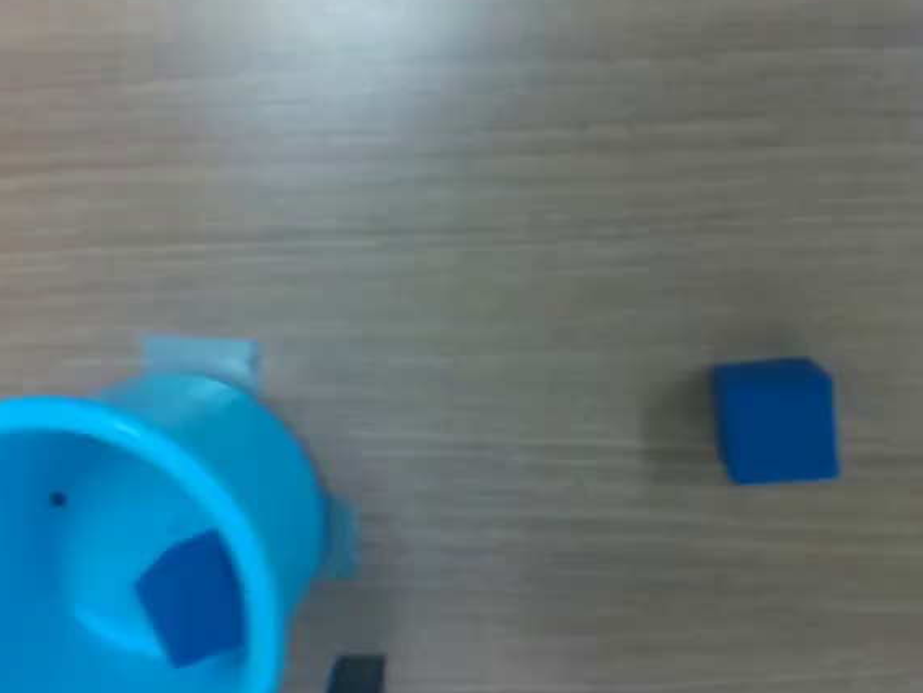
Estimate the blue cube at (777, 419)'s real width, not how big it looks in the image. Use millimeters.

Approx. 27 mm.

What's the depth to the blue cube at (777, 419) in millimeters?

Approx. 242 mm.

